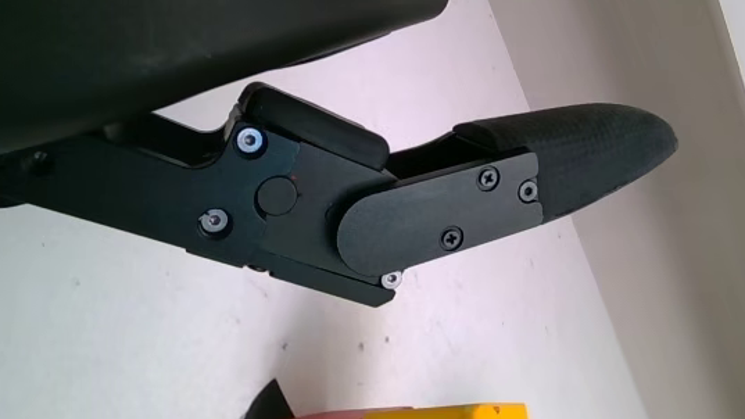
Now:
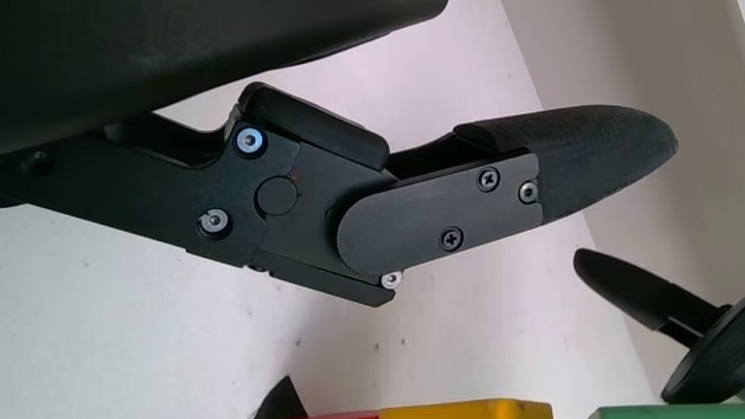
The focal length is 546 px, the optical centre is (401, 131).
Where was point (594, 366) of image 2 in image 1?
[576, 353]
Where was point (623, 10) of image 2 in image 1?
[607, 4]
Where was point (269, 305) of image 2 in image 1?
[256, 312]
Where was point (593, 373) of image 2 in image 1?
[574, 360]
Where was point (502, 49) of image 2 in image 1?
[487, 42]
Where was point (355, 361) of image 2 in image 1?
[341, 361]
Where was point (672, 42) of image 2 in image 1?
[654, 36]
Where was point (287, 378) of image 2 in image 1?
[274, 381]
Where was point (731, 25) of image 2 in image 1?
[712, 20]
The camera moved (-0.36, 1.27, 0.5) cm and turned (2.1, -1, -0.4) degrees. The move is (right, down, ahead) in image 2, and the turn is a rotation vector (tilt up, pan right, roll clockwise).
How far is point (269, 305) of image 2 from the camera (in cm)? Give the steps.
Same point in image 1: (256, 312)
Lens distortion: small
Corrected for the turn = (256, 312) rotated by (-2.1, 1, 0.4) degrees = (263, 333)
Disparity in y = 333 - 305 = 28 px
Pixels from centre = 333 - 131 = 202 px
Depth = (focal length * move down - pixels from centre * move ahead) / disparity = (546 * 1.27 - 202 * 0.5) / 28 = (693.42 - 101) / 28 = 592.42 / 28 = 21.2 cm
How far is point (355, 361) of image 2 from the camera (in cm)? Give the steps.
Same point in image 1: (341, 361)
Lens distortion: small
Corrected for the turn = (341, 361) rotated by (-2.1, 1, 0.4) degrees = (348, 384)
Disparity in y = 384 - 361 = 23 px
Pixels from centre = 384 - 131 = 253 px
Depth = (focal length * move down - pixels from centre * move ahead) / disparity = (546 * 1.27 - 253 * 0.5) / 23 = (693.42 - 126.5) / 23 = 566.92 / 23 = 24.6 cm
